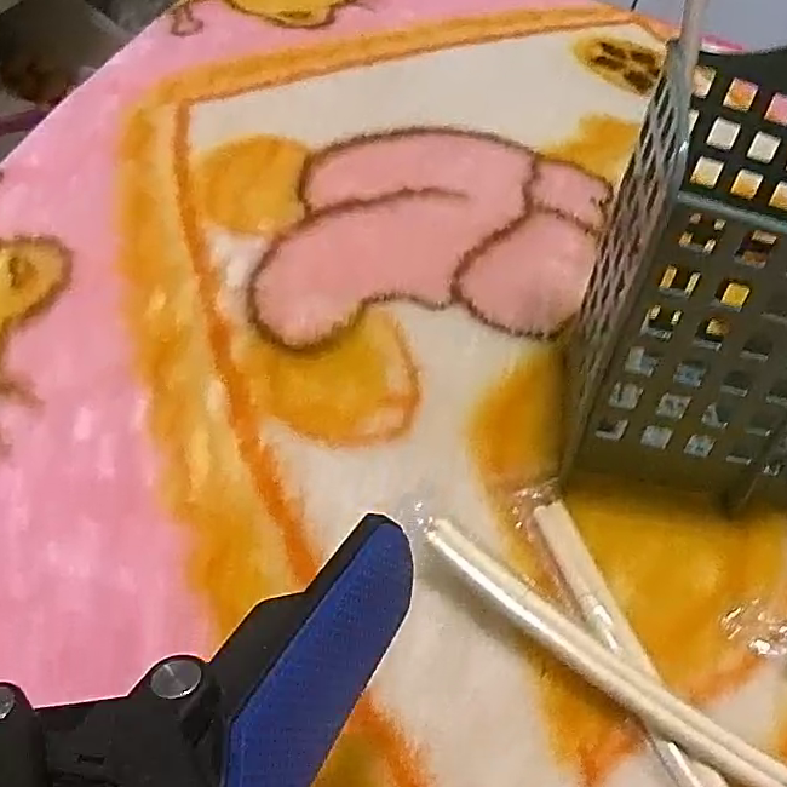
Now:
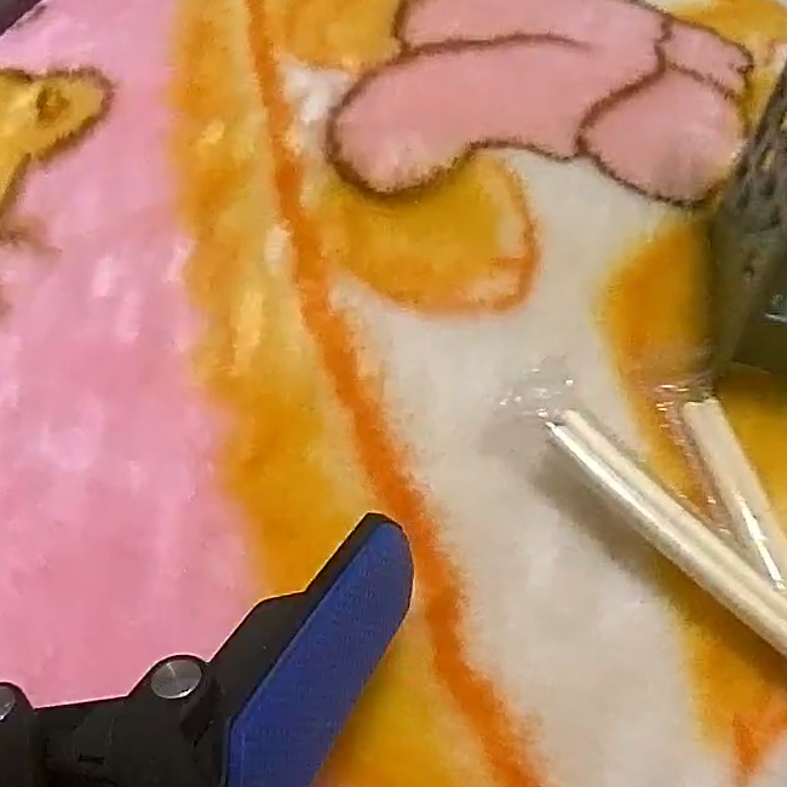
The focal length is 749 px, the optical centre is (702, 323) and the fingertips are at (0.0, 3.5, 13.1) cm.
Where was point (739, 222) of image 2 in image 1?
[579, 353]
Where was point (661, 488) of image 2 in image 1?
[514, 577]
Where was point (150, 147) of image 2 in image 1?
[108, 313]
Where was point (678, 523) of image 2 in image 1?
[528, 604]
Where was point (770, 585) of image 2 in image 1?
[607, 650]
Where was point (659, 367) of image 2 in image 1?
[516, 478]
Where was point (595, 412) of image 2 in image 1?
[461, 519]
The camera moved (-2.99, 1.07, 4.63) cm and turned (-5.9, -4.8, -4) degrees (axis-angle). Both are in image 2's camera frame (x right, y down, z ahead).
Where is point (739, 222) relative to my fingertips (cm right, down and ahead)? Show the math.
Same point in image 1: (579, 353)
Lens distortion: small
Corrected for the turn = (579, 353) rotated by (5.9, 4.8, 4) degrees = (643, 269)
Parallax in x = 643 - 739 = -96 px
Pixels from centre = 643 - 702 = -59 px
Depth = (focal length * move right - pixels from centre * move ahead) / parallax = (749 * (-2.99) - (-59) * 4.63) / (-96) = (-2239.51 - (-273.17)) / (-96) = -1966.34 / (-96) = 20.5 cm
Right of the camera = (x - centre x) * depth / focal length = (739 - 702) * 20.5 / 749 = 1.0 cm
Down from the camera = (y - centre y) * depth / focal length = (222 - 323) * 20.5 / 749 = -2.8 cm
From the fingertips = (right, down, depth) - fingertips = (1.0, -2.8, 20.5) - (0.0, 3.5, 13.1) = (1.0, -6.3, 7.4) cm
Would the fingertips close on that exact spot? no
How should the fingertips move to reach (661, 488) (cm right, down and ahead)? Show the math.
Same point in image 1: (514, 577)
Lens distortion: too large to triangulate
Depth ≈ 14.9 cm
Right of the camera = (x - centre x) * depth / focal length = (661 - 702) * 14.9 / 749 = -0.8 cm
Down from the camera = (y - centre y) * depth / focal length = (488 - 323) * 14.9 / 749 = 3.3 cm
From the fingertips = (right, down, depth) - fingertips = (-0.8, 3.3, 14.9) - (0.0, 3.5, 13.1) = (-0.8, -0.2, 1.8) cm
Would the fingertips close on that exact spot? no
